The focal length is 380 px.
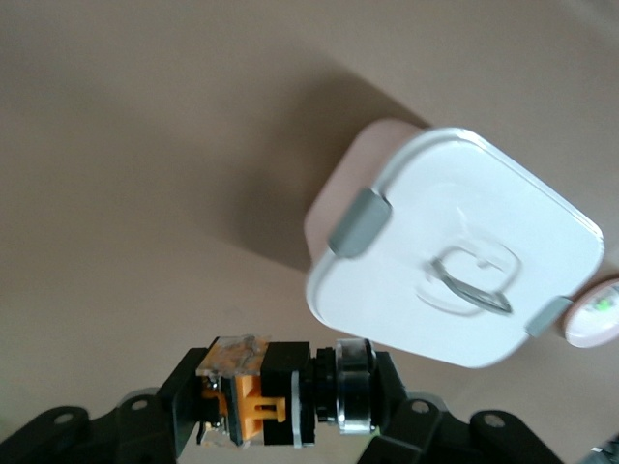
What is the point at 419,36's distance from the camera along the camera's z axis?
0.410m

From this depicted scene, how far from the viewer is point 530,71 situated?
1.513ft

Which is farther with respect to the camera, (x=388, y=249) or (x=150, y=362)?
(x=150, y=362)

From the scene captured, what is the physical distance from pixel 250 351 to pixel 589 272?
0.466 metres

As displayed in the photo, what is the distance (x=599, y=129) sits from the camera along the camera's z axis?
53.1 cm

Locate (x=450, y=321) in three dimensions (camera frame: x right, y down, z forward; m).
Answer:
(0.161, 0.100, 0.436)

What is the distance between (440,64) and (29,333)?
2.036 feet

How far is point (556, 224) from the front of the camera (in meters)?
0.390

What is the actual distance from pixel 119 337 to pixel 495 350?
51.6 cm

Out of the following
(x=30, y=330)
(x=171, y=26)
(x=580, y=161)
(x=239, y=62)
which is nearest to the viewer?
(x=171, y=26)

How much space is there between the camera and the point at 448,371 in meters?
0.770

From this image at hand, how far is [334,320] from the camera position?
1.284 feet

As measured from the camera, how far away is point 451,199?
34.3 centimetres

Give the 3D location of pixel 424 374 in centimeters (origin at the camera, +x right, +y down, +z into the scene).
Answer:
(22.5, 28.0, 75.4)

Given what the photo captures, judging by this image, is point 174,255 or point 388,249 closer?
point 388,249

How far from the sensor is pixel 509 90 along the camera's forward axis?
18.45 inches

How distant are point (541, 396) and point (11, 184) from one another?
3.708 feet

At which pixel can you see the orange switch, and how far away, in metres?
(254,396), 0.128 metres
